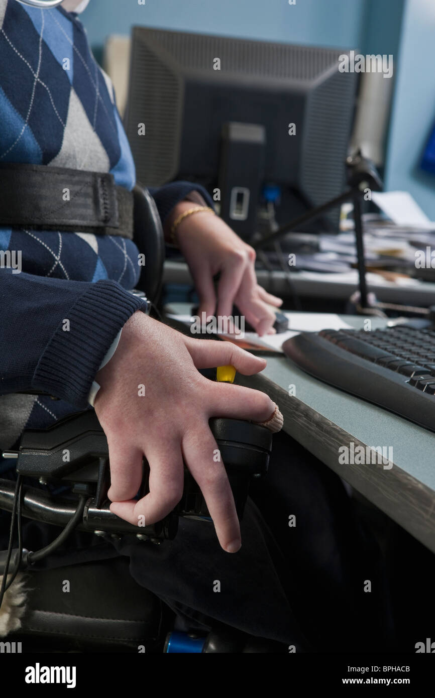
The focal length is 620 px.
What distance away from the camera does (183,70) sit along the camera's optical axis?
153 cm

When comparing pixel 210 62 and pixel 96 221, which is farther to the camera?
pixel 210 62

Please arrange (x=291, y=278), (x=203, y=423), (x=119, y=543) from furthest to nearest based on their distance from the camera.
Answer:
(x=291, y=278), (x=119, y=543), (x=203, y=423)

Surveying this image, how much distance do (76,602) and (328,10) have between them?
4063 mm

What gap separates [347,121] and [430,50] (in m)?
2.48

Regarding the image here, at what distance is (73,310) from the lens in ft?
1.56

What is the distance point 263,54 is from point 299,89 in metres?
0.12

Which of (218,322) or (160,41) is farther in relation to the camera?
(160,41)

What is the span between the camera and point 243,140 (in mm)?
1521

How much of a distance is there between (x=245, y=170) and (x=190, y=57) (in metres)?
0.31

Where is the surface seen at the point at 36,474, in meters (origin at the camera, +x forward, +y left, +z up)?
(0.48, 0.14, -0.10)

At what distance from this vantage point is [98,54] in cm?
365

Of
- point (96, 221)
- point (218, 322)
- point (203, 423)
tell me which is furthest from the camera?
point (218, 322)

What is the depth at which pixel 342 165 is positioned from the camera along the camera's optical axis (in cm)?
167

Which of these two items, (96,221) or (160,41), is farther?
(160,41)

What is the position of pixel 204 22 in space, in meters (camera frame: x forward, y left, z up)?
(3.70, 0.08, 1.95)

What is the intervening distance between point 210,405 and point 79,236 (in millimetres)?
325

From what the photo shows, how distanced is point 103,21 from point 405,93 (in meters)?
1.81

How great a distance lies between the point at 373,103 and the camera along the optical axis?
3635 mm

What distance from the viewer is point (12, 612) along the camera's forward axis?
0.58 meters

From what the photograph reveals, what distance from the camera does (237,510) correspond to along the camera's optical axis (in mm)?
470

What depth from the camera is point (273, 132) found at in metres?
1.60

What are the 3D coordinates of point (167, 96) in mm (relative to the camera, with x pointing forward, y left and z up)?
(1560, 126, 635)
